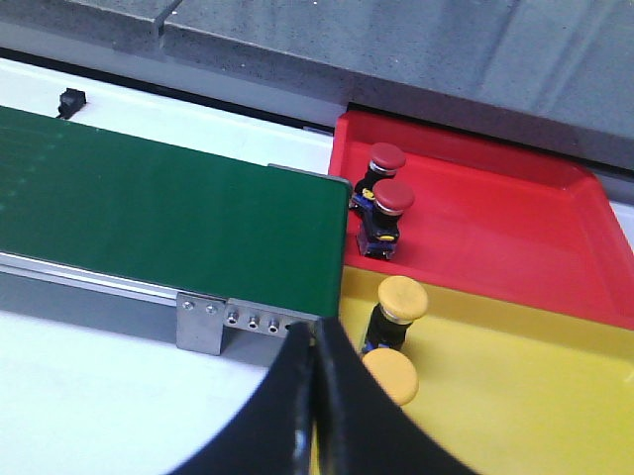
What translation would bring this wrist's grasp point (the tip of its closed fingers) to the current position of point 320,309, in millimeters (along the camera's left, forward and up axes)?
(-2, 222, -26)

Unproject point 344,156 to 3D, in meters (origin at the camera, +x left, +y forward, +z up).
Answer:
(-0.034, 0.541, 0.077)

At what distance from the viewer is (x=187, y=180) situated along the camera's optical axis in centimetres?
40.2

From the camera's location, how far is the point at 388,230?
1.465 ft

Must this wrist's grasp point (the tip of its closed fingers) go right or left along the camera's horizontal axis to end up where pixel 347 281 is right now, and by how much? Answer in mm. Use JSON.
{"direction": "right", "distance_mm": 27}

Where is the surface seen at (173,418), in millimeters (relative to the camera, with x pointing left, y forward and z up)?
(96, 338, -132)

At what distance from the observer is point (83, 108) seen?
1.833 ft

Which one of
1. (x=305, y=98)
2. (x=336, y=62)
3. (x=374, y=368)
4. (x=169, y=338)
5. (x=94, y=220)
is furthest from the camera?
(x=305, y=98)

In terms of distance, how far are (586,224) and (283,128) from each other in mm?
373

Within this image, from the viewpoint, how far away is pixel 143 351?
0.368 metres

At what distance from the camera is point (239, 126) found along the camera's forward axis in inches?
23.36

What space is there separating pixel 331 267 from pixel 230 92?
12.56 inches

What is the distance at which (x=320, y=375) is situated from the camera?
0.092 metres

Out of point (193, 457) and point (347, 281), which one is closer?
point (193, 457)

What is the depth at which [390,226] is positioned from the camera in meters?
0.446

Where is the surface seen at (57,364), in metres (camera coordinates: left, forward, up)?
(0.181, 0.349, -0.098)

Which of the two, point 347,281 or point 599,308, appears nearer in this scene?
point 347,281

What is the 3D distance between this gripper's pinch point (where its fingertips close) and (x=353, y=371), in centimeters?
2.8

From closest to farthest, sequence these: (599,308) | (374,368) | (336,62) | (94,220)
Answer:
(374,368) → (94,220) → (599,308) → (336,62)

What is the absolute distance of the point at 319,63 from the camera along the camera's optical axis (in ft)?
1.776

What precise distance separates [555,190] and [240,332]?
17.40 inches

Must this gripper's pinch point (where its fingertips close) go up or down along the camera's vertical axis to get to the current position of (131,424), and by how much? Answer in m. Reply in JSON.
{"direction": "down", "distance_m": 0.101}

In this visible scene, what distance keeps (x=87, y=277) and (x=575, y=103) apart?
56.4 centimetres

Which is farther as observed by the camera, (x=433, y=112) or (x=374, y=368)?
(x=433, y=112)

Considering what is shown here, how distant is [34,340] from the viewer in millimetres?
358

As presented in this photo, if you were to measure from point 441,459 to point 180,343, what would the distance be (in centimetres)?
33.2

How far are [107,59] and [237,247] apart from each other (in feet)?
1.175
